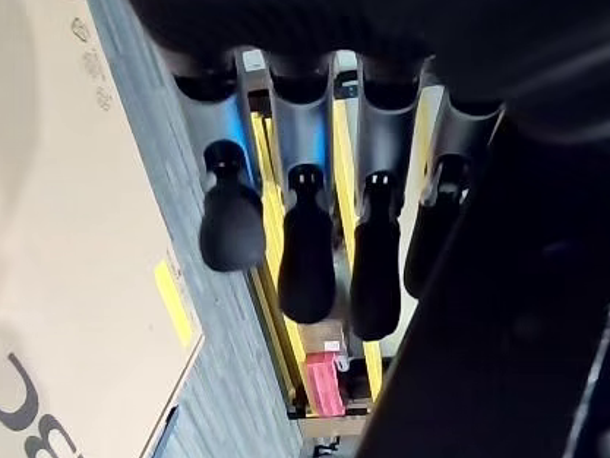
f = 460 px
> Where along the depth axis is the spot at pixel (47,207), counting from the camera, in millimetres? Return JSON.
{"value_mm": 365}
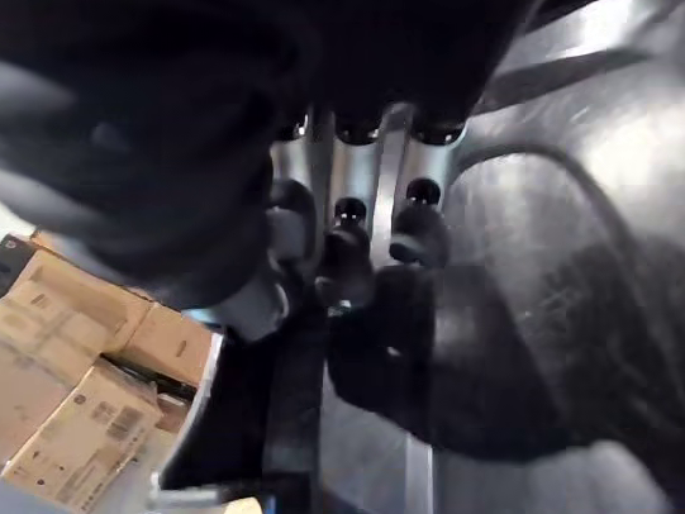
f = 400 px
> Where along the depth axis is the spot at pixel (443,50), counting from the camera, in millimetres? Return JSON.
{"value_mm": 83}
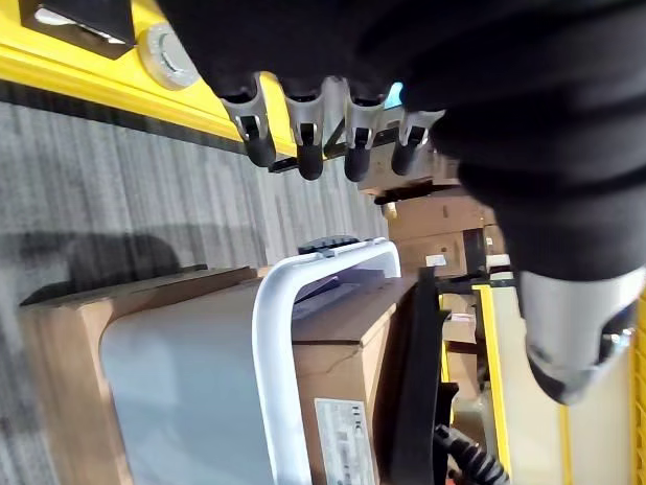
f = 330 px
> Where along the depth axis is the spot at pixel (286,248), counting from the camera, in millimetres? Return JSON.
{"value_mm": 976}
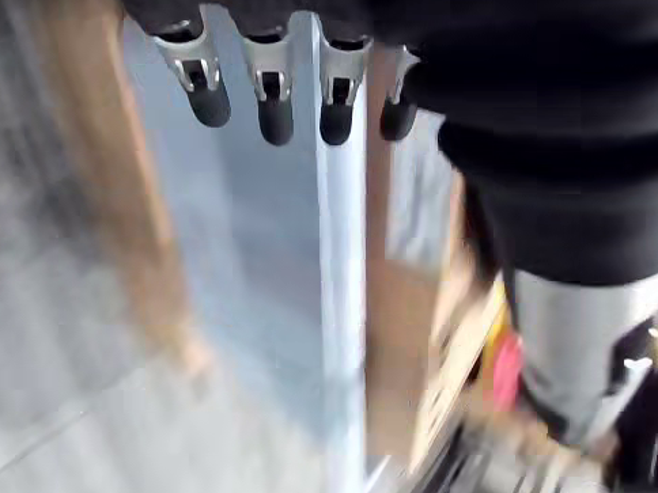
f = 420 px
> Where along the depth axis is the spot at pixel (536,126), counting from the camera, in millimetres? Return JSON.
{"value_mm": 97}
